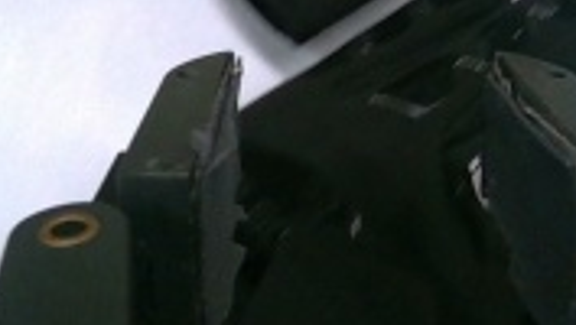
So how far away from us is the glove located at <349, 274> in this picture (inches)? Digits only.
5.6
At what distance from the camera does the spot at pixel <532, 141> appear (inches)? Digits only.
3.3
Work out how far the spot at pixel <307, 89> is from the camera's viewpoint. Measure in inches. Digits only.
6.9
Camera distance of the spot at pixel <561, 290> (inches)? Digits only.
3.2
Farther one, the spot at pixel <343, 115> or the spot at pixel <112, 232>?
spot at pixel <343, 115>
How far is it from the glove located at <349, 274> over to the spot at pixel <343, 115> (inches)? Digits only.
1.7
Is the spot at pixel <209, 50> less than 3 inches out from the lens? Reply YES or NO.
NO.
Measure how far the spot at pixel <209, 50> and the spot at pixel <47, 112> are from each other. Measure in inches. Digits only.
1.8
